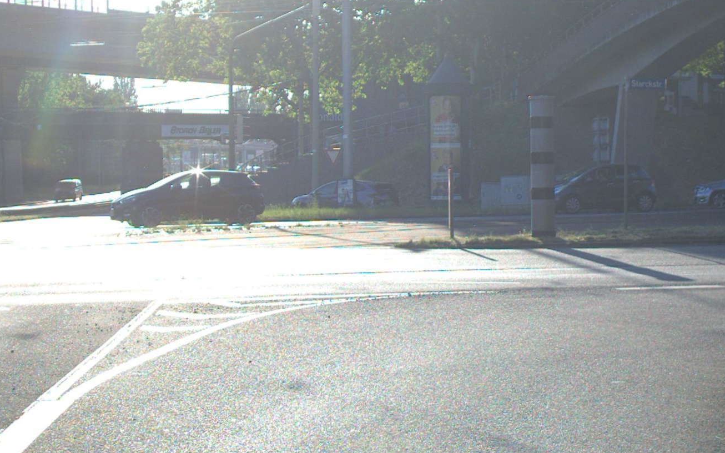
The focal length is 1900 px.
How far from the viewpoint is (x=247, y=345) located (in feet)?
51.6

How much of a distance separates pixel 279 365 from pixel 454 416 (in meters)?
2.92

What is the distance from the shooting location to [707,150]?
75.1 m

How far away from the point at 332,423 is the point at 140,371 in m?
3.07

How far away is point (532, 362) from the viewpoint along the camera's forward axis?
14.6 metres

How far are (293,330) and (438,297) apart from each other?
13.0 feet

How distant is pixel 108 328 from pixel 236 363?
10.7 feet

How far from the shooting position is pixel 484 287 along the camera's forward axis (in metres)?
22.7

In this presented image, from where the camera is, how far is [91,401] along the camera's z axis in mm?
12148

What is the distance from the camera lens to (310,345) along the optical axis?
15790mm

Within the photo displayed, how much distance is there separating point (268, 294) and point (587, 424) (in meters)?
10.5

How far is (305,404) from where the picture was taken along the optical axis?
39.0ft

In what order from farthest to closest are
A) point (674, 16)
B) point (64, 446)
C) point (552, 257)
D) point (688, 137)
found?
point (688, 137)
point (674, 16)
point (552, 257)
point (64, 446)

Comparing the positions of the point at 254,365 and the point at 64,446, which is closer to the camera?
the point at 64,446

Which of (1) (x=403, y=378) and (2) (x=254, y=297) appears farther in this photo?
(2) (x=254, y=297)

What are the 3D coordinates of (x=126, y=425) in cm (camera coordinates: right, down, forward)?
(-135, 114, 1093)

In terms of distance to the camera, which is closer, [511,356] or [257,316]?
[511,356]

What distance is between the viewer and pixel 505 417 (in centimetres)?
1149

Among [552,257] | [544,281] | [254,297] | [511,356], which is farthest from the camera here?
[552,257]

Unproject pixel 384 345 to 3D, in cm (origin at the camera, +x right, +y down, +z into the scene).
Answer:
(18, 98, 1584)

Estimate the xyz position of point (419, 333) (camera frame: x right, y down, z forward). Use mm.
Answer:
(502, 941, 16879)

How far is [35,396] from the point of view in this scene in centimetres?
1238

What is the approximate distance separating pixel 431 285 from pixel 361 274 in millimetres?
1963
